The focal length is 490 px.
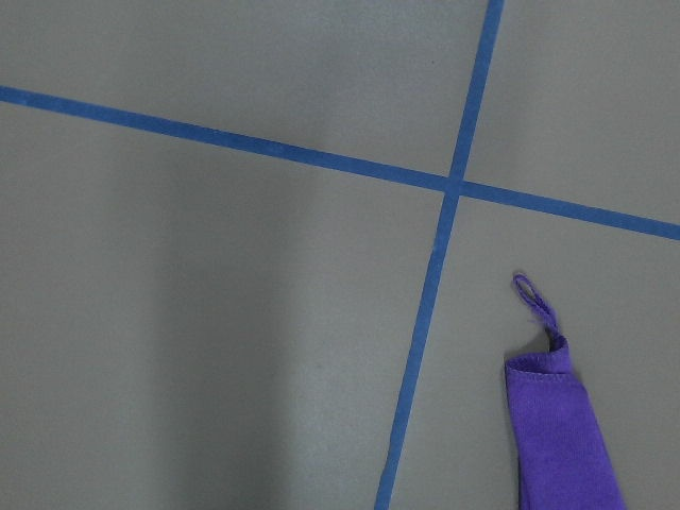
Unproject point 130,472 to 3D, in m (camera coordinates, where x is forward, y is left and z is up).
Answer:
(0.342, 0.147, -0.153)

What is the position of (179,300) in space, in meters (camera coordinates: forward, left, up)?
(0.331, 0.109, -0.032)

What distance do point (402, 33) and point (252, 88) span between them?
103 millimetres

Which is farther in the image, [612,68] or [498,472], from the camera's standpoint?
[498,472]

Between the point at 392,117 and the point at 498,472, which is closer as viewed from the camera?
the point at 392,117

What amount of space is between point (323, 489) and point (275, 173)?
0.722ft

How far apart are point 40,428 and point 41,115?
213 mm

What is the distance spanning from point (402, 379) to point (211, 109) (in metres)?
0.220

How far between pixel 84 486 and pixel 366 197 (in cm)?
28.1

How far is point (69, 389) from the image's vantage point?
33.7 cm

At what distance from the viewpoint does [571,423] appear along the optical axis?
325 mm

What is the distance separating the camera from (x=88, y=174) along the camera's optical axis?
32.4 cm

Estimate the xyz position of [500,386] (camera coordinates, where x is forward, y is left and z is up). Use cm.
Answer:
(33.7, -10.9, -9.1)

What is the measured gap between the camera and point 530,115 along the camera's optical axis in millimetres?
320

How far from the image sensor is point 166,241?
0.328 metres

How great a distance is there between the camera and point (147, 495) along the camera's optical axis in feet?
1.126

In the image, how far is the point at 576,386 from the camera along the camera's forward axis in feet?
1.058

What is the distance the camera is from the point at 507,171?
0.324 m

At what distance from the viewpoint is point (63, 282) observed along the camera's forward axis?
330mm

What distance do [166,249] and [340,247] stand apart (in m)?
0.116
